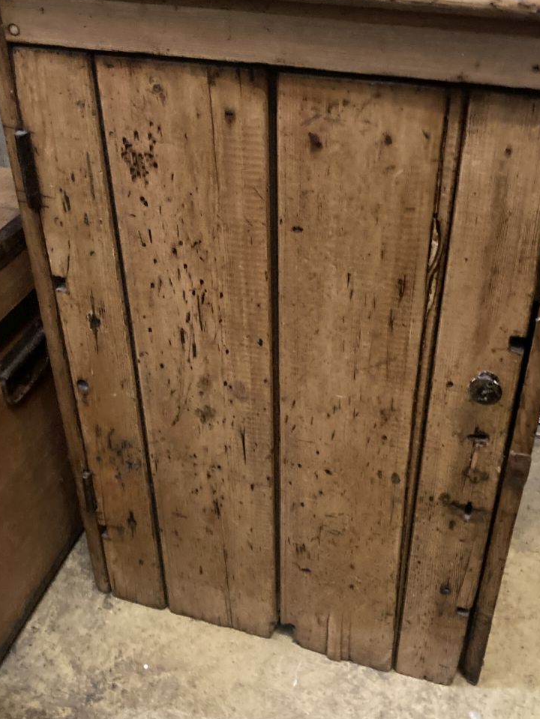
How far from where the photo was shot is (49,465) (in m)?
1.27

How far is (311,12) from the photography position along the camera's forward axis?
73cm

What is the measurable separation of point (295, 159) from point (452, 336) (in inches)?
10.1

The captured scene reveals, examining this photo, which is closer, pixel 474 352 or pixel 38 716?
pixel 474 352

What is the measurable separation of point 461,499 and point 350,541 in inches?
7.1

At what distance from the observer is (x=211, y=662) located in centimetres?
123

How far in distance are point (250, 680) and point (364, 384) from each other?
21.1 inches

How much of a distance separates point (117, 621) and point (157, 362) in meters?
0.50

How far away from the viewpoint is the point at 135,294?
3.21 feet

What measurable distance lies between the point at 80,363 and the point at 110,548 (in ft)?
1.12

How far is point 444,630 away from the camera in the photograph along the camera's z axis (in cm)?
113

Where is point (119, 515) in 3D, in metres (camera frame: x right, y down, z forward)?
(-0.22, 0.23, 1.21)

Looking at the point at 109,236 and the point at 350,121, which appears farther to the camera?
the point at 109,236

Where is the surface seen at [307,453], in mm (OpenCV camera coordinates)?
(49, 120, 1029)

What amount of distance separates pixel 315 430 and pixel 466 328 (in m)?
0.25

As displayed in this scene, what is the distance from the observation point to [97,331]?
1.03m

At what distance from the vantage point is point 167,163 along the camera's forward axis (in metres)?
0.86

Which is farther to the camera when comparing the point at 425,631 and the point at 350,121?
the point at 425,631

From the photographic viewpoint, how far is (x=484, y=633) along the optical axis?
3.66 feet

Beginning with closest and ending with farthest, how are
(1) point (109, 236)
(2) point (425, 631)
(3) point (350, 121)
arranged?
(3) point (350, 121) < (1) point (109, 236) < (2) point (425, 631)

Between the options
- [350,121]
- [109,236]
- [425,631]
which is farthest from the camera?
[425,631]

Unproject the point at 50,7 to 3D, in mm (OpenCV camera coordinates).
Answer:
(-223, -358, 813)

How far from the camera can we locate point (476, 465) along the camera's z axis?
96cm
